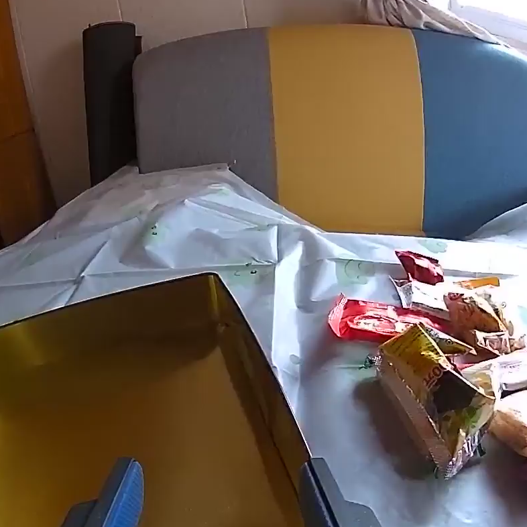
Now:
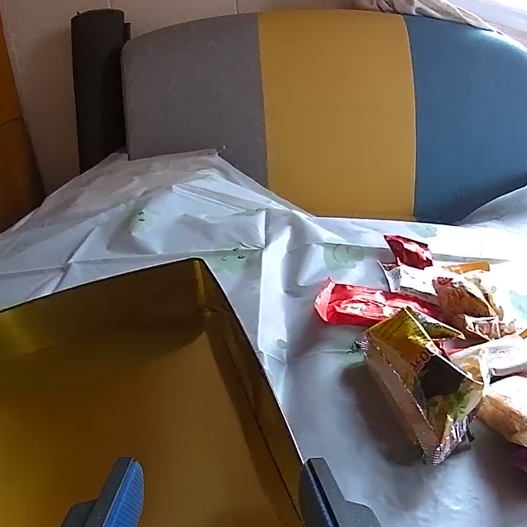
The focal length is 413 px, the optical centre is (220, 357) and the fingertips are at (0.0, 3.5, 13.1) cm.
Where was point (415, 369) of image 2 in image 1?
[428, 384]
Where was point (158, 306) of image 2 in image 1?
[171, 320]
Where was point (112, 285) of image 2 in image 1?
[125, 298]
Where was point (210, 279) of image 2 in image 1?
[224, 294]
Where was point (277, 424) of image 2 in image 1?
[292, 439]
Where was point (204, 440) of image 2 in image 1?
[218, 455]
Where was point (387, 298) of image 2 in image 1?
[399, 314]
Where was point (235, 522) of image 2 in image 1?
out of view
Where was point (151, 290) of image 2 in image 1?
[165, 304]
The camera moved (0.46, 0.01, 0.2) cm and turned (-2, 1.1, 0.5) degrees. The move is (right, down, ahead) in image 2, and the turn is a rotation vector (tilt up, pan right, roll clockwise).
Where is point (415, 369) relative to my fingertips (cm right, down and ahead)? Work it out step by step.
Same point in image 1: (428, 384)
Lens distortion: too large to triangulate
Depth ≈ 23.4 cm
Right of the camera ≈ 12.0 cm
Down from the camera ≈ 0.7 cm
Offset = (right, down, depth) - fingertips = (12.0, 0.7, 23.4) - (0.0, 3.5, 13.1) = (12.0, -2.8, 10.3) cm
Would closing now pinch that exact spot? no
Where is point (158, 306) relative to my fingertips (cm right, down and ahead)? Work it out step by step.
Same point in image 1: (171, 320)
Lens distortion: small
Corrected for the turn = (171, 320) rotated by (2, -1.1, -0.5) degrees = (162, 306)
Shift in x = 162 - 158 = 4 px, too small to triangulate
Depth ≈ 36.7 cm
Right of the camera = (x - centre x) · depth / focal length = (158 - 220) · 36.7 / 413 = -5.5 cm
Down from the camera = (y - centre y) · depth / focal length = (306 - 357) · 36.7 / 413 = -4.5 cm
Offset = (right, down, depth) - fingertips = (-5.5, -4.5, 36.7) - (0.0, 3.5, 13.1) = (-5.5, -8.0, 23.6) cm
Would closing now pinch that exact spot? no
